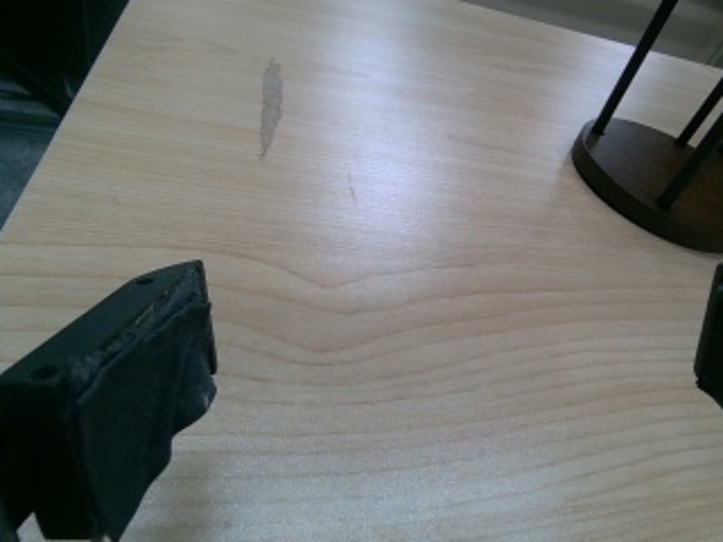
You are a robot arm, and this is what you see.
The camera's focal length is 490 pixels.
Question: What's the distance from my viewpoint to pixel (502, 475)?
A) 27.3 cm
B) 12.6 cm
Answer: B

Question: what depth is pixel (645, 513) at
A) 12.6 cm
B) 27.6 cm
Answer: A

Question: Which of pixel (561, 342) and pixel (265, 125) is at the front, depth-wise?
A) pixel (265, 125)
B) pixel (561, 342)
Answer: B

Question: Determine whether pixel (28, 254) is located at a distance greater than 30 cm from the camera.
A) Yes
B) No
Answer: B

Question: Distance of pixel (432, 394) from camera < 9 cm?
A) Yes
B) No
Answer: B

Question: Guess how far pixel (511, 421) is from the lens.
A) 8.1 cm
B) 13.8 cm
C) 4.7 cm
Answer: B

